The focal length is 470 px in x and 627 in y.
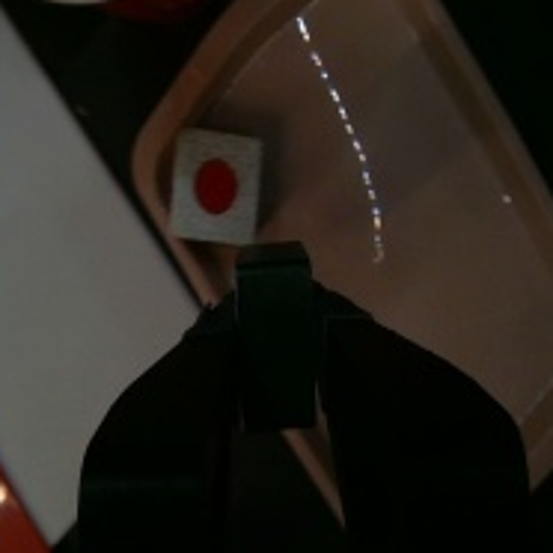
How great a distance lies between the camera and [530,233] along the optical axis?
0.222 meters

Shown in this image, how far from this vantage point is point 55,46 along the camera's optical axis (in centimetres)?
21.7

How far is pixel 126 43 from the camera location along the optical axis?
217mm

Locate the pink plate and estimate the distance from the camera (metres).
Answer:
(435,209), 0.223 metres

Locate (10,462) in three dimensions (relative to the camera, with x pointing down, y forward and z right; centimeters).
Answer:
(7.3, 23.7, -14.0)

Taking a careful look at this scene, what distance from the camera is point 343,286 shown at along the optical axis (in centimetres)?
22.7

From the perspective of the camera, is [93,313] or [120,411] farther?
[93,313]

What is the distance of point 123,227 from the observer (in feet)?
0.736

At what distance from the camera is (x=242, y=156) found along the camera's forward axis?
0.651 ft

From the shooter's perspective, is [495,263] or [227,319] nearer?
[227,319]

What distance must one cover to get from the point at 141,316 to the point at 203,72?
9.3cm

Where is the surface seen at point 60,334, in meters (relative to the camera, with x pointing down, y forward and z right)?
(0.022, 0.230, -0.109)

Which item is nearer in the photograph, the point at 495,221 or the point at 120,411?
the point at 120,411

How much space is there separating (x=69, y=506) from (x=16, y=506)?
0.028m

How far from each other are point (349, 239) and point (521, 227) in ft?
0.264

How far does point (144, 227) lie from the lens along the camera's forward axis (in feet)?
0.737

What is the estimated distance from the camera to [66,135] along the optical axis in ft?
0.722

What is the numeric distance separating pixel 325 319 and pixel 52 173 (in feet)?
0.549
